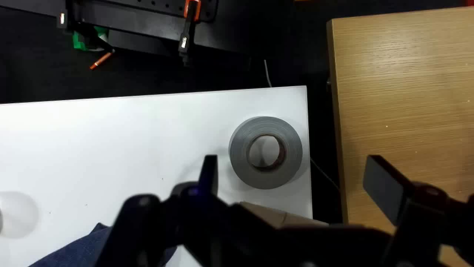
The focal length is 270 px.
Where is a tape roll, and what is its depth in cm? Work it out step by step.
Pixel: (267, 177)
Edges: (229, 152), (302, 152)
Size in pixels = 302 - 229 = 73 px
Actual size ≈ 15.4 cm
Depth = focal length · actual size / size in pixels = 270 · 15.4 / 73 = 57.0 cm
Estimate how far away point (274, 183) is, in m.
0.57
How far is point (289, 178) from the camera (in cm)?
57.4
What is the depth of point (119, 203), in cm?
56.0
